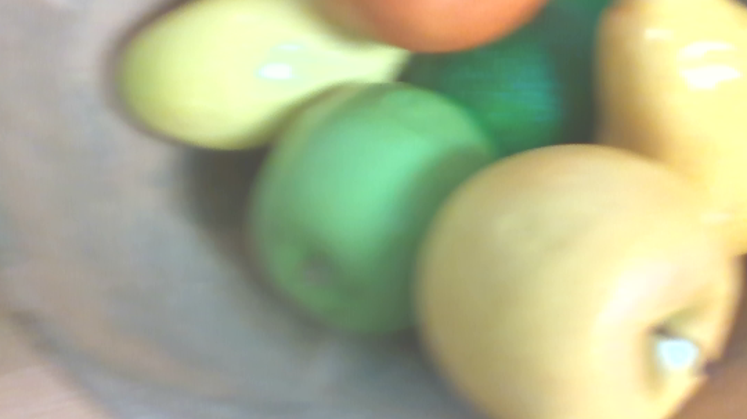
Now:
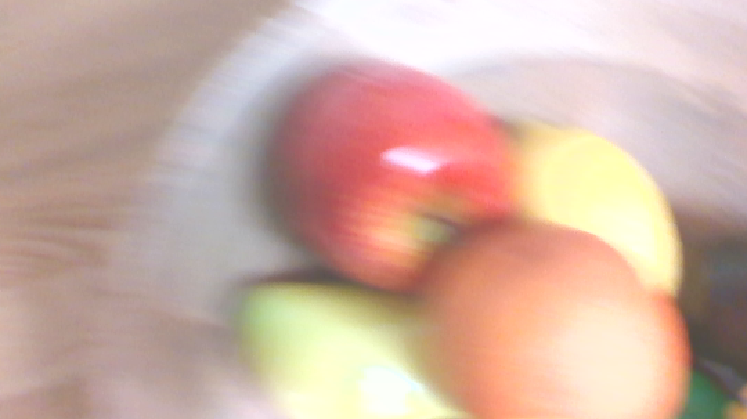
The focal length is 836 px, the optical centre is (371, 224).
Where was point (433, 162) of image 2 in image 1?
out of view
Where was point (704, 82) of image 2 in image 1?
out of view
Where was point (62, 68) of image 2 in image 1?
out of view
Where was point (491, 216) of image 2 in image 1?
out of view
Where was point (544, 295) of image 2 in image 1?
out of view
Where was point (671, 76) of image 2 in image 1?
out of view
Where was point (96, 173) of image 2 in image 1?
out of view
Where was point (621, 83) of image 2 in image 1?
out of view
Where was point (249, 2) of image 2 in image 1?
out of view
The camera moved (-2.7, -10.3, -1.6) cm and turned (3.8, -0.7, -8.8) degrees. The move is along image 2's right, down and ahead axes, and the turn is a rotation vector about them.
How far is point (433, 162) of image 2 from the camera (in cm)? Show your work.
Match in image 1: out of view, so can't triangulate
Depth by eye ≈ 26.8 cm
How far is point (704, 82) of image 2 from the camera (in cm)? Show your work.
Match in image 1: out of view, so can't triangulate
Depth by eye ≈ 30.7 cm
